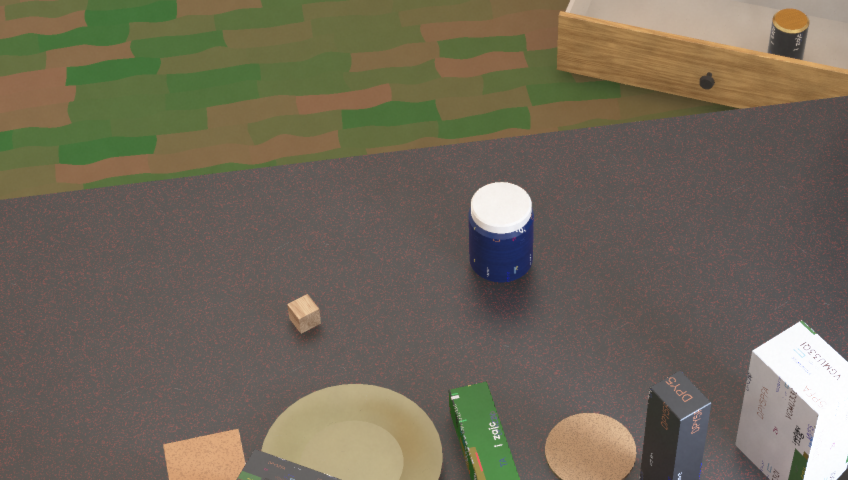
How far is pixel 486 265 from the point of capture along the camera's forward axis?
201.6 centimetres

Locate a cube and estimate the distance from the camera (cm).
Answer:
[304,313], 198.4 cm

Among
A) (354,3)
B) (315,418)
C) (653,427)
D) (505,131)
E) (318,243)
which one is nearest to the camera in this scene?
(653,427)

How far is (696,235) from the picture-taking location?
207.8 cm

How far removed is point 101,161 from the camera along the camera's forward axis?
3168mm

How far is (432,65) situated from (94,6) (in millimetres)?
695

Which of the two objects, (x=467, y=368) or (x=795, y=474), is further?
(x=467, y=368)

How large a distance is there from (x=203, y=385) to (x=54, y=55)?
1.567m

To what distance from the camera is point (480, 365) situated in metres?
1.961

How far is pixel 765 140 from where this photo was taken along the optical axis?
2177 mm

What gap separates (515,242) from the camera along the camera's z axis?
6.507 feet

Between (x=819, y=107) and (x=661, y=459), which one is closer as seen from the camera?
(x=661, y=459)

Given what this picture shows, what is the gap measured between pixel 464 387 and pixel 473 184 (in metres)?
0.341

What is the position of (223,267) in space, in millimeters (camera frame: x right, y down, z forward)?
(-238, 33, 2068)

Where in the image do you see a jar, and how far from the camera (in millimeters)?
[501, 232], 1970 millimeters

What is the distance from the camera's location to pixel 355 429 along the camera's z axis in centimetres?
190.4

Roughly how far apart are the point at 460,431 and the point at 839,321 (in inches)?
18.26

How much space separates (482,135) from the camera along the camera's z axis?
3181mm

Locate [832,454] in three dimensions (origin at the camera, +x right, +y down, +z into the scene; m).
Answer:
(0.419, 0.220, 1.789)
